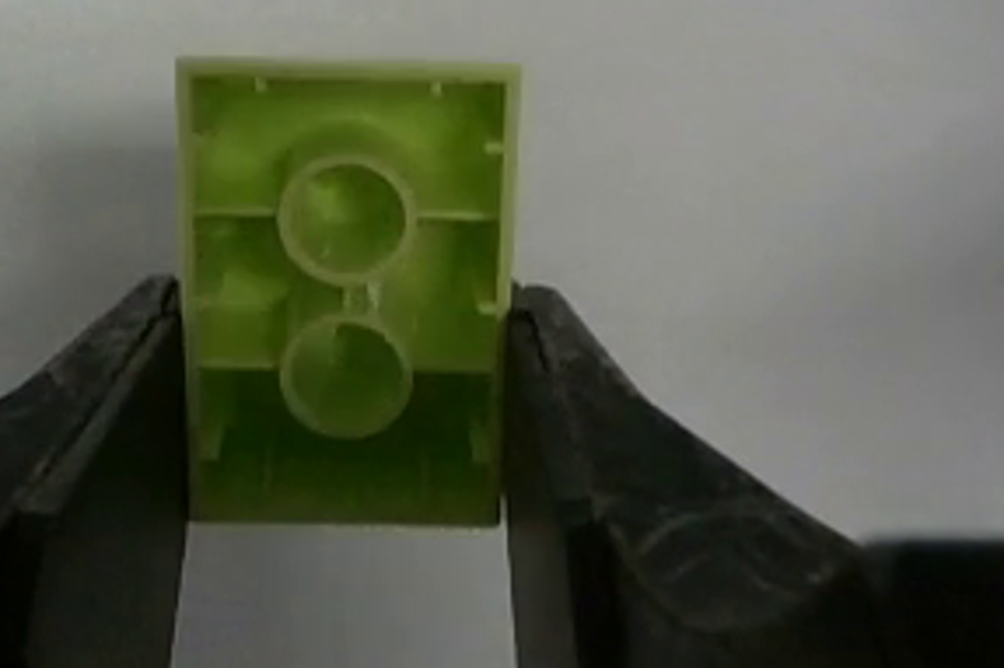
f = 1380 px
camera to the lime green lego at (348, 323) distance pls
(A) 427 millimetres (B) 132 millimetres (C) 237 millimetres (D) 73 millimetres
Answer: (B) 132 millimetres
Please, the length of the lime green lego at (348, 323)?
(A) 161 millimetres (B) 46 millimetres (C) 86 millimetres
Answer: (B) 46 millimetres
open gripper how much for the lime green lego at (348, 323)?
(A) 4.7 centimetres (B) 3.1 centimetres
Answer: (B) 3.1 centimetres
